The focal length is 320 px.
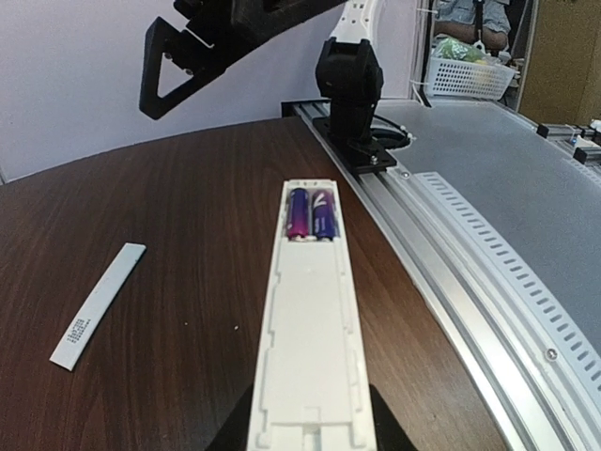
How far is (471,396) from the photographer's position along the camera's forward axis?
0.596 ft

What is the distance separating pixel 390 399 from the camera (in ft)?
0.614

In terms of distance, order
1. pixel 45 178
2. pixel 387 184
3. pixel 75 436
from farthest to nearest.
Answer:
1. pixel 45 178
2. pixel 387 184
3. pixel 75 436

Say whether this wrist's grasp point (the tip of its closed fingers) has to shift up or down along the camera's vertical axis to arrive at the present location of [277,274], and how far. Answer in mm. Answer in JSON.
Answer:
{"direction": "up", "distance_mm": 39}

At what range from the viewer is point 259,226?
1.070ft

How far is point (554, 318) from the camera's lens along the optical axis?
0.220 meters

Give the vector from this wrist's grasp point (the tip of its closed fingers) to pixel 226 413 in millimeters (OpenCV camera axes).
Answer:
(-55, 65, 88)

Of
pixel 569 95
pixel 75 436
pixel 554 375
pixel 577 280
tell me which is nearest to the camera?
pixel 75 436

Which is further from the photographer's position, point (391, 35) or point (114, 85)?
point (391, 35)

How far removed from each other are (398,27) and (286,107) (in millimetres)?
303

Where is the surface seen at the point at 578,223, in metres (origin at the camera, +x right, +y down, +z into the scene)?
(0.365, -0.016, 0.320)

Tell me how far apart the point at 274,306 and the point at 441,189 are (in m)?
0.342

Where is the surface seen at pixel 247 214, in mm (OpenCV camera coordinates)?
(-67, -22, 344)

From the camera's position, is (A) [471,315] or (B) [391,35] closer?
(A) [471,315]

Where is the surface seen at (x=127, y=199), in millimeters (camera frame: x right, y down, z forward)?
(-245, -47, 378)

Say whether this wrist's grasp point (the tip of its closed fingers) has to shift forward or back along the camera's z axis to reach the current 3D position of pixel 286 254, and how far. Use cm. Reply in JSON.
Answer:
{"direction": "forward", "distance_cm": 2.4}

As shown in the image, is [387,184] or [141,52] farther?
[141,52]

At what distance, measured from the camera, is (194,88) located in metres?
0.190

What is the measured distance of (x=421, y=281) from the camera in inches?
10.46

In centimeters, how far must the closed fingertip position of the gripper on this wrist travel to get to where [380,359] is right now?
13.4

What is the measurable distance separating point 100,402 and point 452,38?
3.407 feet

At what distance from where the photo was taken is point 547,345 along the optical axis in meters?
0.201

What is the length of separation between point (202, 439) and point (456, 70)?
0.848m

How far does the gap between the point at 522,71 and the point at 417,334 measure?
3.053 metres

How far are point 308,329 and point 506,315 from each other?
226 mm

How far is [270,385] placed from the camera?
0.073m

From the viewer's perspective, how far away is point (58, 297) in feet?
0.816
